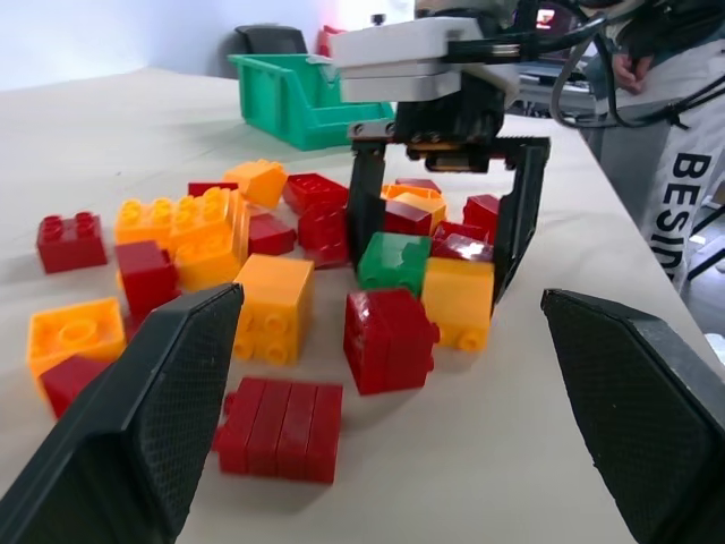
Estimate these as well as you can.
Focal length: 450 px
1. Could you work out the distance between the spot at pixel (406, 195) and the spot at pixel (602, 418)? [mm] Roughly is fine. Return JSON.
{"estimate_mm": 254}
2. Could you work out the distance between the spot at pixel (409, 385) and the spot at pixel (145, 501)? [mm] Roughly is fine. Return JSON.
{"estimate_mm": 145}
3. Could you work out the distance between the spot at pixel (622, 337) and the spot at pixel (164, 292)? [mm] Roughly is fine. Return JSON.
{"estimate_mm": 202}
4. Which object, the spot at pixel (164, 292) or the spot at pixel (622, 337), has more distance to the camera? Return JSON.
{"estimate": "spot at pixel (164, 292)"}
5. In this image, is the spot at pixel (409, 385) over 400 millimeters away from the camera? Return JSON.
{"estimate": false}
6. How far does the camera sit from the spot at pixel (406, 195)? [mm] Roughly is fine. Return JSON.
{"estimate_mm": 320}
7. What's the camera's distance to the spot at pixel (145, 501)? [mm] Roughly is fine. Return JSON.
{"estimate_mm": 62}
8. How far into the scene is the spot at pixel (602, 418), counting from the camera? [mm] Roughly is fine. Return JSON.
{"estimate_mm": 79}
